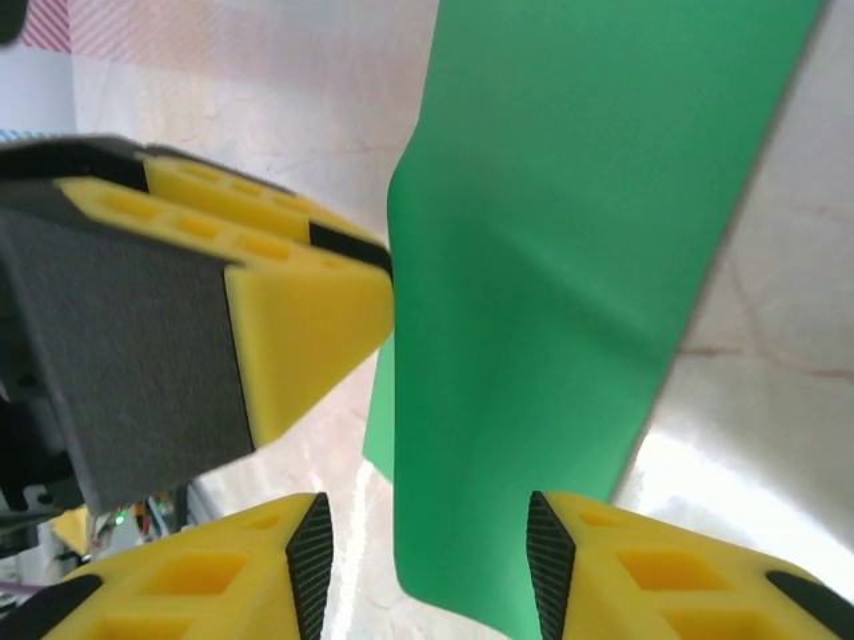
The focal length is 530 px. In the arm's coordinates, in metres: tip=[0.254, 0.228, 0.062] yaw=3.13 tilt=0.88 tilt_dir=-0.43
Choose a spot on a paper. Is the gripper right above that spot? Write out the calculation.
Paper: at (574, 268)
Spot straight below the gripper: (591, 443)
Gap right in the image ~ -0.004 m
Gap up in the image ~ 0.043 m
Image right, in the arm's axes = (cos(yaw), sin(yaw)) = (cos(3.13), sin(3.13)) = (-1.000, 0.012)
Image up, in the arm's axes = (-sin(yaw), cos(yaw)) = (-0.012, -1.000)
Move = gap right * image right + gap up * image up = -0.004 * (-1.000, 0.012) + 0.043 * (-0.012, -1.000) = (0.003, -0.043) m
Target = tip + move = (0.254, 0.228) + (0.003, -0.043) = (0.257, 0.185) m
Length of the move = sqrt(0.003**2 + (-0.043)**2) = 0.043 m
Lined up (within 0.02 m)? 0.043 >= 0.02, so no
